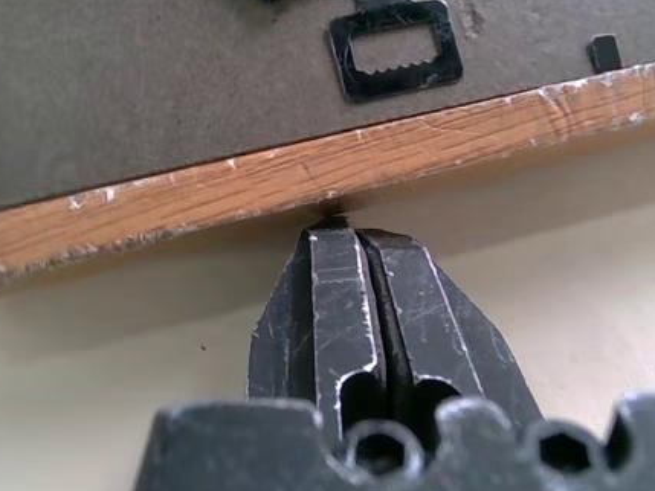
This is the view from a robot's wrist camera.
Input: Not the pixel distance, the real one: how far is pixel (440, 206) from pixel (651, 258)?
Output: About 4.4cm
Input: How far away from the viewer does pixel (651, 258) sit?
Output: About 12.3cm
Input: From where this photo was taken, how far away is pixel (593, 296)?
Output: About 12.0cm
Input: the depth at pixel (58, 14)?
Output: About 9.8cm
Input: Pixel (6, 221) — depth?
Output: About 8.9cm
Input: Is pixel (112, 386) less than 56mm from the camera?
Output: Nope
